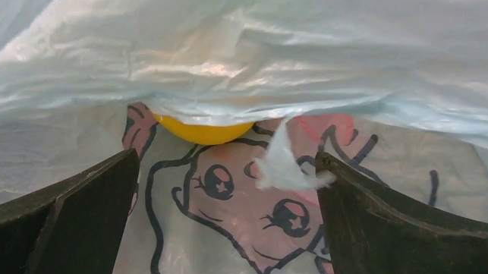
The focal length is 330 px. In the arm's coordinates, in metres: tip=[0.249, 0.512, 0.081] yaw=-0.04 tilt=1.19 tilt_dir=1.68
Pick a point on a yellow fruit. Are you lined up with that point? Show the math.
Yellow fruit: pixel (200, 134)
Spot straight below the gripper: (261, 174)
Gap right in the picture ≈ -0.031 m
Gap up in the picture ≈ 0.023 m
Picture right, in the arm's axes = (cos(yaw), sin(yaw)) = (cos(-0.04), sin(-0.04)) = (0.999, -0.040)
Picture up, in the arm's axes = (-sin(yaw), cos(yaw)) = (0.040, 0.999)
Move = gap right * picture right + gap up * picture up = -0.031 * (0.999, -0.040) + 0.023 * (0.040, 0.999) = (-0.030, 0.024) m
Target = tip + move = (0.249, 0.512) + (-0.030, 0.024) = (0.219, 0.536) m
Distance to move = sqrt((-0.030)^2 + 0.024^2) = 0.038 m
Lined up (within 0.02 m)? 0.038 >= 0.02, so no
